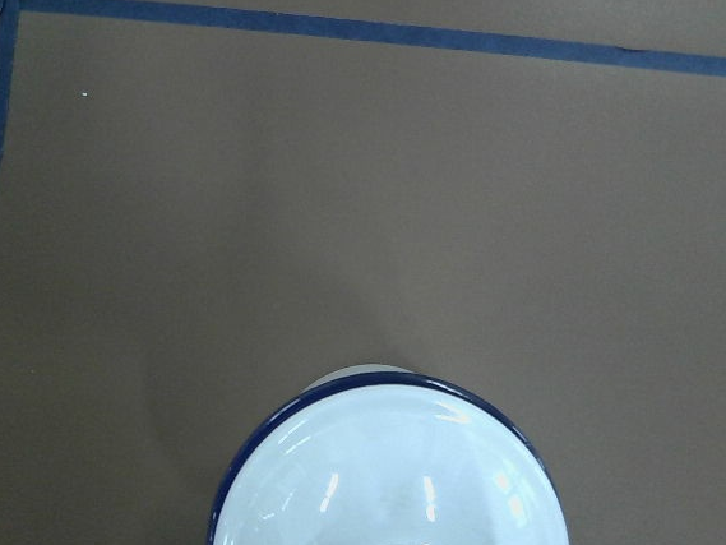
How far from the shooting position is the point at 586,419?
28.4cm

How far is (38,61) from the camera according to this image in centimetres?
28.4

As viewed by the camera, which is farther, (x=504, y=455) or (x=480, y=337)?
(x=480, y=337)

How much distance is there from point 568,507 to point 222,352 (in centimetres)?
18.1

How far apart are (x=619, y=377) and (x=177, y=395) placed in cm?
21.1

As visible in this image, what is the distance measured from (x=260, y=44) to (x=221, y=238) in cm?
9.6

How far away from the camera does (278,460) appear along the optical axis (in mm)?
168

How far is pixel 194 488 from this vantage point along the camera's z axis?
27.5cm

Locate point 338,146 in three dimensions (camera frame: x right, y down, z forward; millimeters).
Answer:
(-12, -61, 287)

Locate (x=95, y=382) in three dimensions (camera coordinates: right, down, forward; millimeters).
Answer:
(-125, 51, 276)

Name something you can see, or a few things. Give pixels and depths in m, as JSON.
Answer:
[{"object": "lid", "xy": [392, 488], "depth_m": 0.165}]

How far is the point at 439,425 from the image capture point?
169mm

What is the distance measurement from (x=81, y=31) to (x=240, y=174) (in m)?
0.103

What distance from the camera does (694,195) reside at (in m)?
0.293

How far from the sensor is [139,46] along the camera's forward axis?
0.939ft

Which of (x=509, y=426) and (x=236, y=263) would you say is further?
(x=236, y=263)

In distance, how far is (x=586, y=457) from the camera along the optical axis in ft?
0.929
